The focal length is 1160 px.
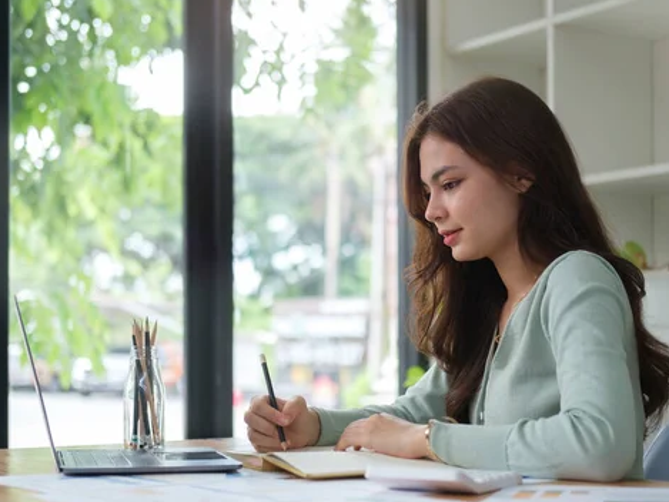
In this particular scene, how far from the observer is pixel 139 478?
144 cm

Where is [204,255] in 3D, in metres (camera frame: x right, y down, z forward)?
(-0.32, 0.01, 2.90)

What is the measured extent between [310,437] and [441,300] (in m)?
0.38

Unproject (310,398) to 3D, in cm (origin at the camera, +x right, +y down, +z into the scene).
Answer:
(-10, 59, 468)

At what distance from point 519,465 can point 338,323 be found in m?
3.77

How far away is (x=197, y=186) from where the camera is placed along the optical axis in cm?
290

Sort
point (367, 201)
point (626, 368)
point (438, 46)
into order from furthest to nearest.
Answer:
point (367, 201)
point (438, 46)
point (626, 368)

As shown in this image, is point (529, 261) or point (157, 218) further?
point (157, 218)

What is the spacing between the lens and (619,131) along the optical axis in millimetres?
3115

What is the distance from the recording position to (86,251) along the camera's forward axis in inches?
110

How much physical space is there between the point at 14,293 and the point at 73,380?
0.29 m

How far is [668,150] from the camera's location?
3.08m

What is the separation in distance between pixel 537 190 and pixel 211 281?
125 cm

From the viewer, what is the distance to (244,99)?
3.07 m

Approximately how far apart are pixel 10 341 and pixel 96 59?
0.71 meters

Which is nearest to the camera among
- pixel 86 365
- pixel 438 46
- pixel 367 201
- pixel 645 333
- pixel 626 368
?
pixel 626 368

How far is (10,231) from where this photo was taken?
103 inches

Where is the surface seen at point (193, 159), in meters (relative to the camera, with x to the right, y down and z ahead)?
(-0.35, -0.23, 2.90)

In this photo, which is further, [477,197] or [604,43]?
[604,43]

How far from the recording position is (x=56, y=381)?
9.04 ft

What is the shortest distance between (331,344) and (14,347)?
2617 millimetres

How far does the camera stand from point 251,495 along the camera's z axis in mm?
1288

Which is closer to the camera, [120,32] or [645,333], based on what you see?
[645,333]
